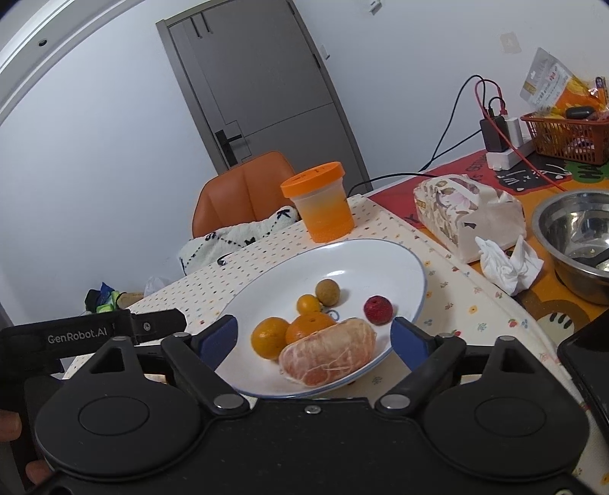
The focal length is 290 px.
> If the camera were focused on the small orange fruit seen at column 267, row 337, would switching to the orange-lidded plastic jar mean focusing farther away?
Yes
> If you set aside whichever of the small tan round fruit seen at column 326, row 291 and the orange-lidded plastic jar is farther from the camera, is the small tan round fruit seen at column 326, row 291 what remains?
Yes
> If rows were numbered upward starting from the bottom edge, which of the orange-lidded plastic jar or the small tan round fruit seen at column 326, row 291 would be in a higher-numbered row?
The orange-lidded plastic jar
> Ranked by vertical place in the image, with rank 1 nearest the top edge, which of the small orange fruit seen at column 267, row 337 or the orange-lidded plastic jar has the higher-numbered rank?
The small orange fruit
